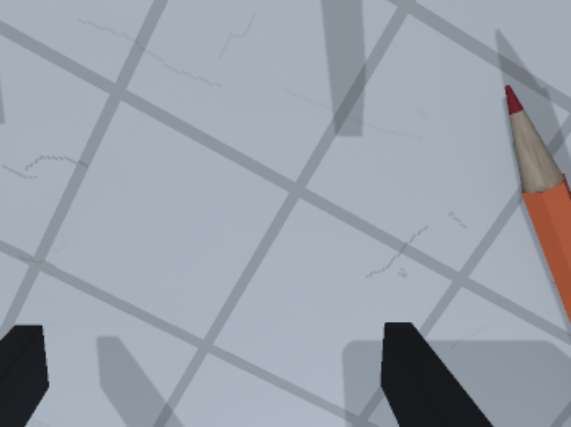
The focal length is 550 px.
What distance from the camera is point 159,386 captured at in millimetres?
140

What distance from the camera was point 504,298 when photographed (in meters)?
0.140

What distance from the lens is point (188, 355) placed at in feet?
0.454

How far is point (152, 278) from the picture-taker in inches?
5.22

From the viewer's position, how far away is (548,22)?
0.407ft

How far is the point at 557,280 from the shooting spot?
0.133 m
